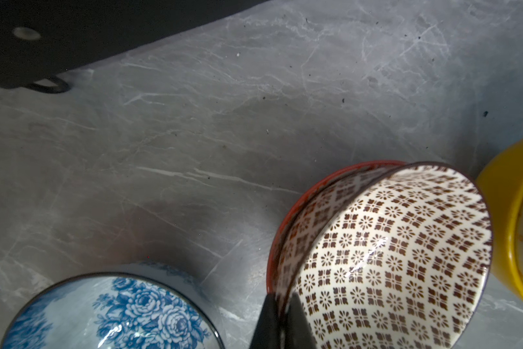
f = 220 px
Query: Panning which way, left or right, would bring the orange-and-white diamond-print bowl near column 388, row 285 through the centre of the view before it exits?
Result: Right.
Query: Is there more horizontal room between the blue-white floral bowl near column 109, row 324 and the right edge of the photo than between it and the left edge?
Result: Yes.
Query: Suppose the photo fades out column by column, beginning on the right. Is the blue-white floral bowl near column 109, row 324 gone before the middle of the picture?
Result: No.
